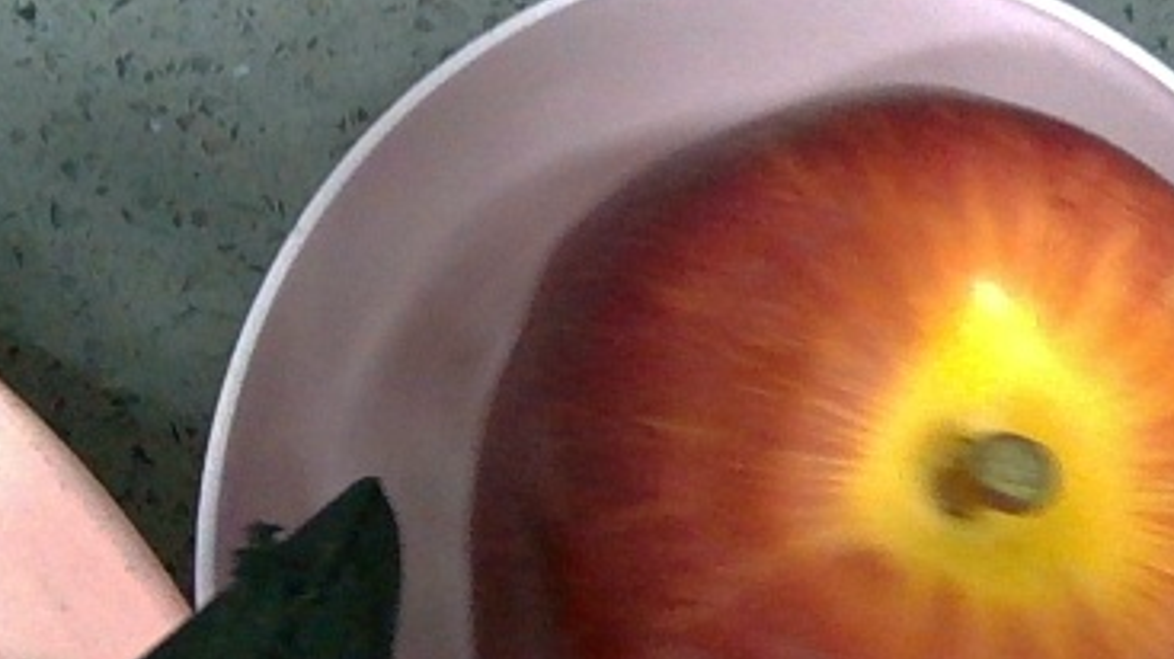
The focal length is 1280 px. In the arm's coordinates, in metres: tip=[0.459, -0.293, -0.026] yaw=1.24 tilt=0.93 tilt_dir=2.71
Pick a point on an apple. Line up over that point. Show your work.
Apple: pixel (916, 532)
Spot straight below the gripper: (865, 526)
Error right in the picture ≈ 0.001 m
Error up in the picture ≈ -0.002 m
Picture right, in the arm's axes = (cos(yaw), sin(yaw)) = (cos(1.24), sin(1.24)) = (0.325, 0.946)
Picture up, in the arm's axes = (-sin(yaw), cos(yaw)) = (-0.946, 0.325)
Move = error right × picture right + error up × picture up = 0.001 × (0.325, 0.946) + (-0.002) × (-0.946, 0.325) = (0.002, 0.000) m
New position = tip + move = (0.459, -0.293) + (0.002, 0.000) = (0.461, -0.293) m
Distance to move = √(0.002² + 0.000²) = 0.002 m
Lined up before the move (within 0.02 m)? 0.002 < 0.02, so yes
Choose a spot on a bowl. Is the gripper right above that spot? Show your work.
Bowl: pixel (423, 340)
Spot straight below the gripper: (865, 526)
Error right in the picture ≈ -0.039 m
Error up in the picture ≈ 0.025 m
Picture right, in the arm's axes = (cos(yaw), sin(yaw)) = (cos(1.24), sin(1.24)) = (0.325, 0.946)
Picture up, in the arm's axes = (-sin(yaw), cos(yaw)) = (-0.946, 0.325)
Move = error right × picture right + error up × picture up = -0.039 × (0.325, 0.946) + 0.025 × (-0.946, 0.325) = (-0.036, -0.029) m
New position = tip + move = (0.459, -0.293) + (-0.036, -0.029) = (0.423, -0.322) m
Distance to move = √((-0.036)² + (-0.029)²) = 0.046 m
Lined up (within 0.02 m)? 0.046 ≥ 0.02, so no
